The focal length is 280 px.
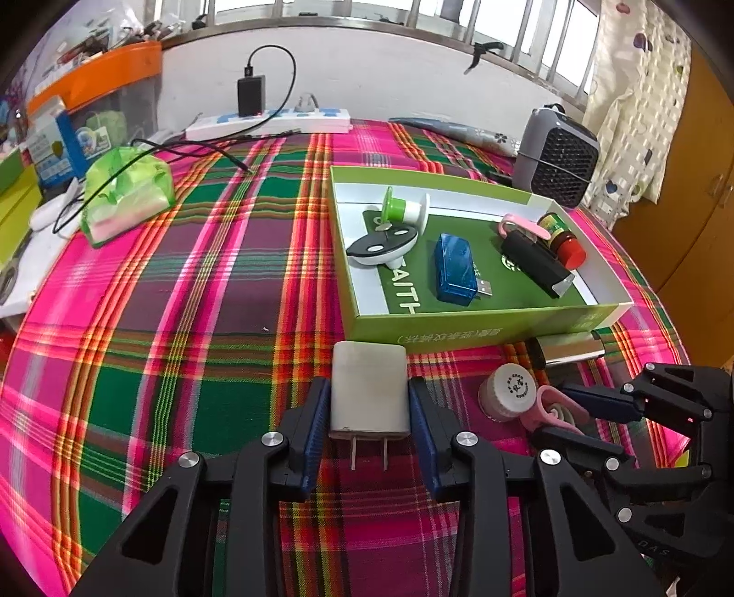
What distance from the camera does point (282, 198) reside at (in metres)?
0.218

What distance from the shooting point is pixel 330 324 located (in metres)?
0.148

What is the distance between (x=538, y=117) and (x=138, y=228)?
0.428m

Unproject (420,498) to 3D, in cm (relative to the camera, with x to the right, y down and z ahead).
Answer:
(2.3, 8.0, 10.1)

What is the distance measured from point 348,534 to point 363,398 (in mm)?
59

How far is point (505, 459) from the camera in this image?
0.070 metres

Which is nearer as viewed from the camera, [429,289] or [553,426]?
[553,426]

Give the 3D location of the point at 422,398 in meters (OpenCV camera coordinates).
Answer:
(0.021, 0.032, 0.100)

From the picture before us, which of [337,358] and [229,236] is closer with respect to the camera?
[337,358]

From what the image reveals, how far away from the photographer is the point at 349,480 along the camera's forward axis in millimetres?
103

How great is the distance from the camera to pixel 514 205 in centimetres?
24.2

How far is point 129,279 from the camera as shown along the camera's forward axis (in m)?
0.147

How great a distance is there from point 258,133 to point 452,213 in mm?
303

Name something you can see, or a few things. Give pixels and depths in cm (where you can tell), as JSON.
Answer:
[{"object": "grey fan heater", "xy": [555, 156], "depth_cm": 24.2}, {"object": "power strip", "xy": [271, 124], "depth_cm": 32.3}, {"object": "green tissue pack", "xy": [124, 198]}, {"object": "green box", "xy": [482, 322], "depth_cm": 12.7}, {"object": "white plug adapter", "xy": [369, 395], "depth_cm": 11.0}]

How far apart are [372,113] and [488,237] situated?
475 mm

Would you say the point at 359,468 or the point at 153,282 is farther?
the point at 153,282

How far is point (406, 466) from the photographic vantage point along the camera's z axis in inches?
4.31

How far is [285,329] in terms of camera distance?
143mm
